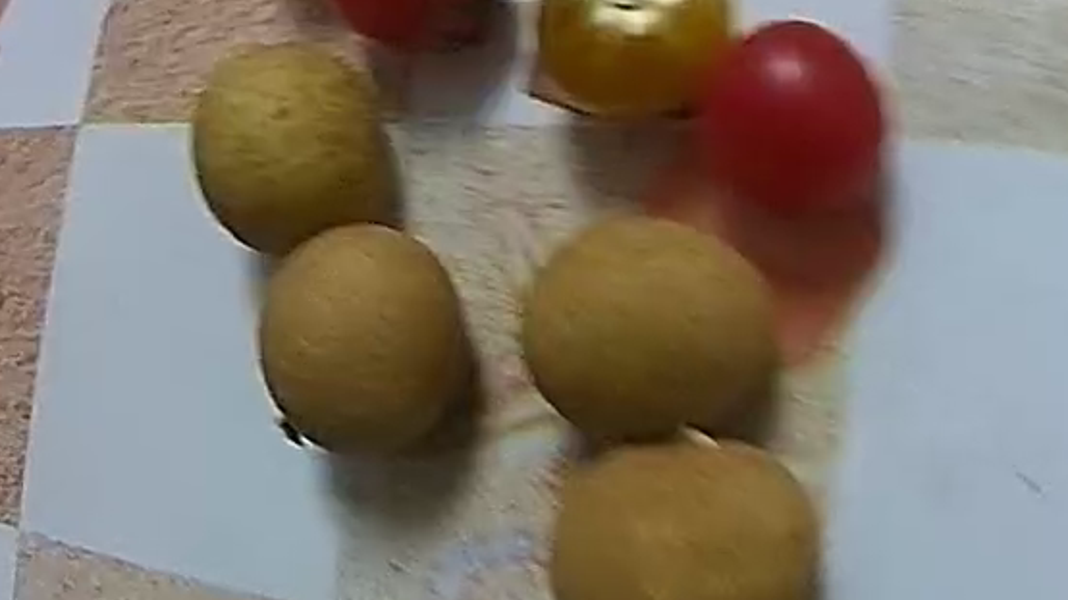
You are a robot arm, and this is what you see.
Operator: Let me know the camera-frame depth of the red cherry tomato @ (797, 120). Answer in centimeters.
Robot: 12.3 centimeters
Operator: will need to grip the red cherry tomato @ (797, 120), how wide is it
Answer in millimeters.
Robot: 20 millimeters
